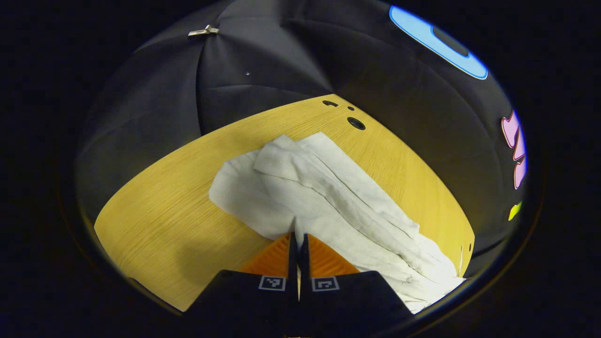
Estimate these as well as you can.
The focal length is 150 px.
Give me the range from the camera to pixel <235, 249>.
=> 4.6 in
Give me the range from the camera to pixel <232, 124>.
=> 8.7 in
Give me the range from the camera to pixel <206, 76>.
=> 11.7 in
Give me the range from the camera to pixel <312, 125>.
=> 11.1 in
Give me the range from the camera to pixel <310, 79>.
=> 16.6 in
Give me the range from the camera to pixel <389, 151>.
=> 12.4 in
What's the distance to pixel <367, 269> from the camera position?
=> 4.9 in
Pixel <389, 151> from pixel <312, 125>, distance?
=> 7.9 in
